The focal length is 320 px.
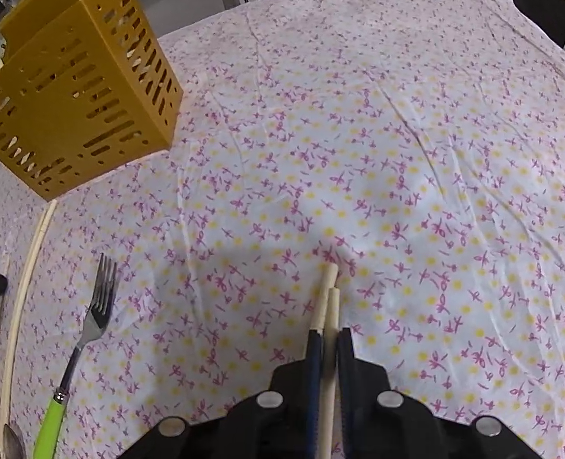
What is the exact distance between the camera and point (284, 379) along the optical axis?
0.084 m

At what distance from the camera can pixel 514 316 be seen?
4.45 inches

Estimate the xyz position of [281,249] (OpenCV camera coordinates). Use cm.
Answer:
(0.0, 1.0, 15.9)

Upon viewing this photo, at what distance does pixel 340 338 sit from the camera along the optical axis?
0.109m

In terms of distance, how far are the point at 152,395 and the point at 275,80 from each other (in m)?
0.223

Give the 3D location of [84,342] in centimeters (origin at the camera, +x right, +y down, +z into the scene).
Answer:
(-12.9, 6.7, 16.5)

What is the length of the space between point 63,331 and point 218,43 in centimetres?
28.5

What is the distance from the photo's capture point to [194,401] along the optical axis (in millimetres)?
135

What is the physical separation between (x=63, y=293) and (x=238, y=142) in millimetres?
164

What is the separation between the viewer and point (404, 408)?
6.3cm

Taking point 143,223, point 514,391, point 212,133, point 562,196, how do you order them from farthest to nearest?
point 212,133, point 143,223, point 562,196, point 514,391

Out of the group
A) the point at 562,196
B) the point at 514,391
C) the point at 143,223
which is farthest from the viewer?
the point at 143,223

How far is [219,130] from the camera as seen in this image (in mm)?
212

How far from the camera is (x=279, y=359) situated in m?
0.135

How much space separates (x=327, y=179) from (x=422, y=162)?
0.176 feet

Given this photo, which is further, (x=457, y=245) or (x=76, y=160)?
(x=76, y=160)

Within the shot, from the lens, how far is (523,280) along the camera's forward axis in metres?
0.118

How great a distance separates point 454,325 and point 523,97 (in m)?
0.178

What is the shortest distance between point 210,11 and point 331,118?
3.694 feet

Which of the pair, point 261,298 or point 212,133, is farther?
point 212,133

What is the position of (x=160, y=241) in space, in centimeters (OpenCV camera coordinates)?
(-7.4, 0.6, 18.2)

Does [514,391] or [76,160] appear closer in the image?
[514,391]

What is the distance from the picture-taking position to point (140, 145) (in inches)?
8.49
